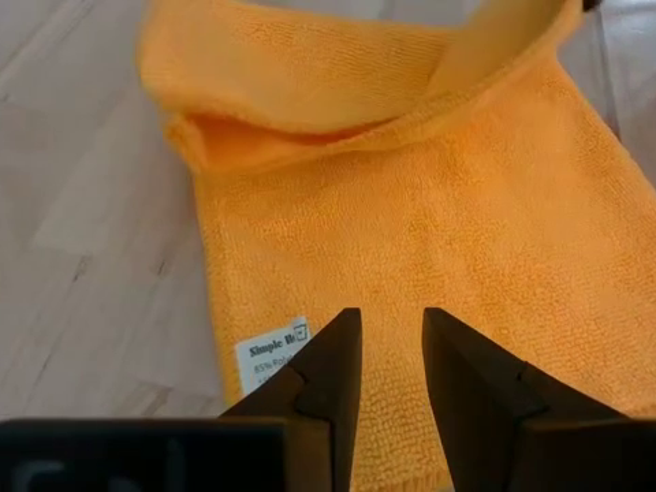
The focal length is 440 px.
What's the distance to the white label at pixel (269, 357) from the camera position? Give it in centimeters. 14.1
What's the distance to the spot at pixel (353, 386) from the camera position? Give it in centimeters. 7.9
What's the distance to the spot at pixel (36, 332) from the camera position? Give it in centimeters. 13.8
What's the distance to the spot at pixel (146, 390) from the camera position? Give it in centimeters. 13.5
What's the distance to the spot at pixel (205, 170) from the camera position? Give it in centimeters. 16.9
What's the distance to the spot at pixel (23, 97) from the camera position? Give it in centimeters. 18.0
